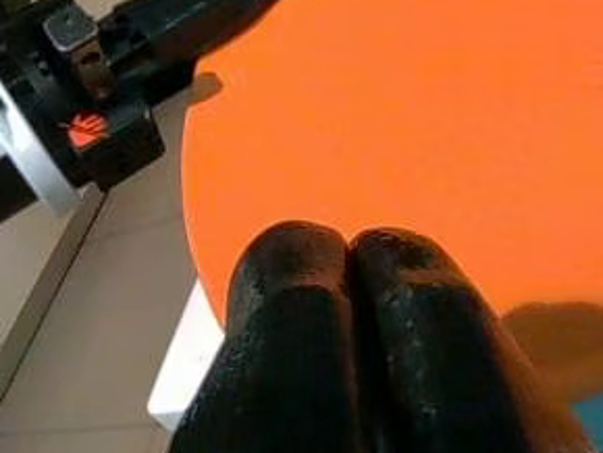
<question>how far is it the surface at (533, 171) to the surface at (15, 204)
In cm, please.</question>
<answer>17.0</answer>
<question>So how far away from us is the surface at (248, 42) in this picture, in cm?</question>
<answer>28.3</answer>
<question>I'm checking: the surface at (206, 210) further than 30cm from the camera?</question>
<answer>no</answer>
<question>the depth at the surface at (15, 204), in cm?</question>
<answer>27.6</answer>
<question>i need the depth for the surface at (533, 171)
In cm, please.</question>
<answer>19.2</answer>
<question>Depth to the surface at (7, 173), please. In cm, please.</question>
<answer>26.6</answer>
